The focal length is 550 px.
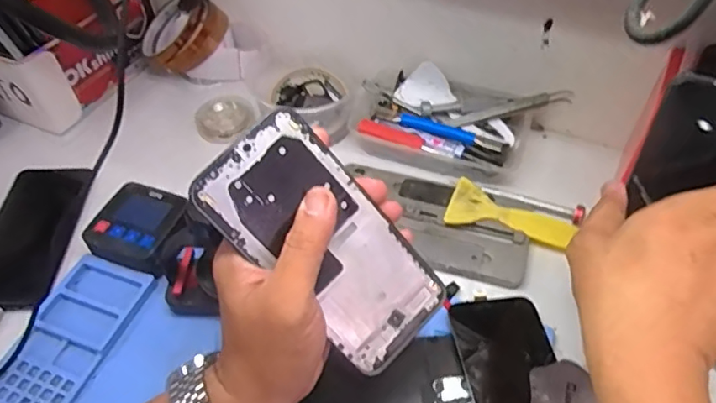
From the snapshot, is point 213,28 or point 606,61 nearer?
point 606,61

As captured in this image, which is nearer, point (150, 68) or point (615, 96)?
point (615, 96)

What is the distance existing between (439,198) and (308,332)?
0.25 meters

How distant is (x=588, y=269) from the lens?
0.33m

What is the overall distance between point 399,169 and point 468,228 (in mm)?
102

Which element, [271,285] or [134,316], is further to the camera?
[134,316]

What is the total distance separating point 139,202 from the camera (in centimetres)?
46.8

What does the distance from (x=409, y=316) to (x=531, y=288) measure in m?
0.16

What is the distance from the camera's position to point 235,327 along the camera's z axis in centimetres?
28.6

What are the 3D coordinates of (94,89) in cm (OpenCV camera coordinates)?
(-29.2, -12.4, 60.8)

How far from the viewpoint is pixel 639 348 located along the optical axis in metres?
0.29

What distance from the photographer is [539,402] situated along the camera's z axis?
1.249 ft

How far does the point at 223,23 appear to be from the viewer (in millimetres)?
614

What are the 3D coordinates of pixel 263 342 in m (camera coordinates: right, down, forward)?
(-0.048, 0.072, 0.280)

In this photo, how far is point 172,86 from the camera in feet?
2.12

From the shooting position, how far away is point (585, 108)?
54.4 centimetres

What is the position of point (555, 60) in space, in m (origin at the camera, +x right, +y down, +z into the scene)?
(0.186, -0.133, 0.516)

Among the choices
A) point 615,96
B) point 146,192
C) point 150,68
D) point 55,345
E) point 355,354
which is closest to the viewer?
point 355,354

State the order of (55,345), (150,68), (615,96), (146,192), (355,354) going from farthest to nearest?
(150,68) → (615,96) → (146,192) → (55,345) → (355,354)

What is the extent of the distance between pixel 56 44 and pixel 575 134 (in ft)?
1.74

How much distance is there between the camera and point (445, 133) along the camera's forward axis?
0.54 meters

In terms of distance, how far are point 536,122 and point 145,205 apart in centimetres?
38.8

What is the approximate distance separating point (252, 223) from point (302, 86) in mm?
332
